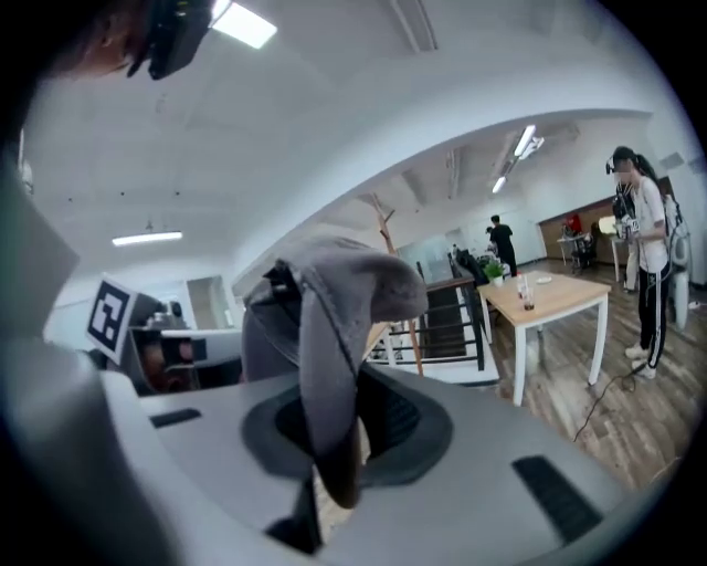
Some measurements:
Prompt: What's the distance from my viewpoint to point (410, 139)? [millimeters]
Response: The camera is 1171 mm from point (410, 139).

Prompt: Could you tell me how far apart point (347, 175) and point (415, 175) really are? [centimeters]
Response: approx 316 cm

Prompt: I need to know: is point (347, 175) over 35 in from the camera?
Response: yes

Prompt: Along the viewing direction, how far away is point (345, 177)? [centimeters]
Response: Roughly 158 cm.

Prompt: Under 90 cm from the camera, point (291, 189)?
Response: no

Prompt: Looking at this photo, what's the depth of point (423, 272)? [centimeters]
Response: Looks like 645 cm.

